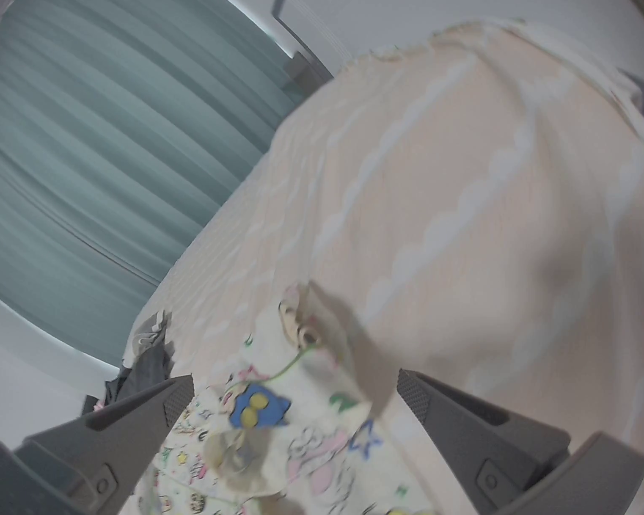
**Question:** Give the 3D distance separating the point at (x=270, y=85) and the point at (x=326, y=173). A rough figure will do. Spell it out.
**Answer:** One hundred thirty centimetres.

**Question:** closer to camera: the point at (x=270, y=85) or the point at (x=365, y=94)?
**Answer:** The point at (x=365, y=94).

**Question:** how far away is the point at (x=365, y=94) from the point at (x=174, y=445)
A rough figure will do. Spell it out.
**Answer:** Fifty-five centimetres.

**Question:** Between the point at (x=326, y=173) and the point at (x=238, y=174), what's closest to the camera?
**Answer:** The point at (x=326, y=173).

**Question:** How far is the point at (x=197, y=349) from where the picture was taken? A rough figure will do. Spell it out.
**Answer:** Thirty-five centimetres.

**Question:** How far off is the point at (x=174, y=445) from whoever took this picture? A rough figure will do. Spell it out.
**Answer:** Twenty-two centimetres.

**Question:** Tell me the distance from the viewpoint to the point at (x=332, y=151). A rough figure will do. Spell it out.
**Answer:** Twenty-one centimetres.

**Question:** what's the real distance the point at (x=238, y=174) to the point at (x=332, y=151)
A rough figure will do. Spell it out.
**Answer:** One hundred twenty centimetres.

